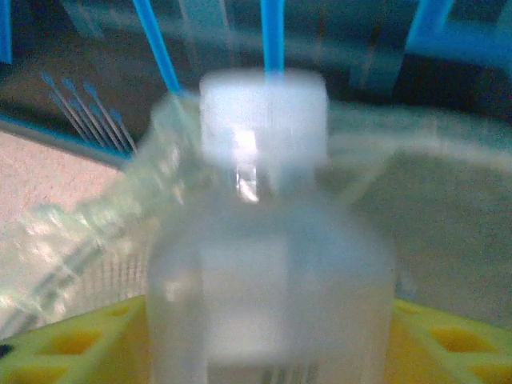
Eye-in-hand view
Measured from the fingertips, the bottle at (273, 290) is 1.1 inches away.
